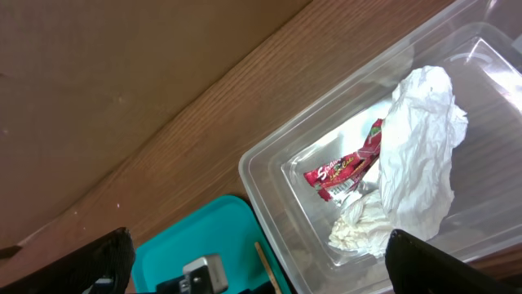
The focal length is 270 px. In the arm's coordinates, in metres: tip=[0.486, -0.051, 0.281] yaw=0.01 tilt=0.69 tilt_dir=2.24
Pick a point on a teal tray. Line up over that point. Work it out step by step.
Teal tray: pixel (220, 229)
Where the gripper would land: (355, 192)
Offset right in the picture ≈ -0.218 m
Offset up in the picture ≈ -0.072 m
Picture right, in the arm's axes = (cos(yaw), sin(yaw)) = (cos(0.01), sin(0.01)) = (1.000, 0.010)
Picture up, in the arm's axes = (-sin(yaw), cos(yaw)) = (-0.010, 1.000)
Move = offset right · picture right + offset up · picture up = -0.218 · (1.000, 0.010) + (-0.072) · (-0.010, 1.000) = (-0.217, -0.074) m
New position = tip + move = (0.486, -0.051) + (-0.217, -0.074) = (0.269, -0.125) m
Length of the move = √((-0.217)² + (-0.074)²) = 0.229 m
Lined up before the move (within 0.02 m)? 0.229 ≥ 0.02, so no
